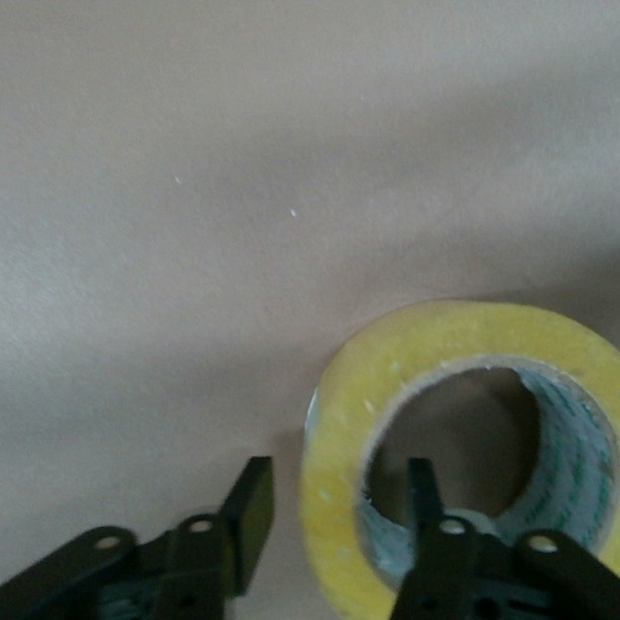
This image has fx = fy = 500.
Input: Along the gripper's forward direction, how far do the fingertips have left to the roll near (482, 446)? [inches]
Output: 1.2 inches
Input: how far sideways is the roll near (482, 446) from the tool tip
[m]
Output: 0.054 metres right
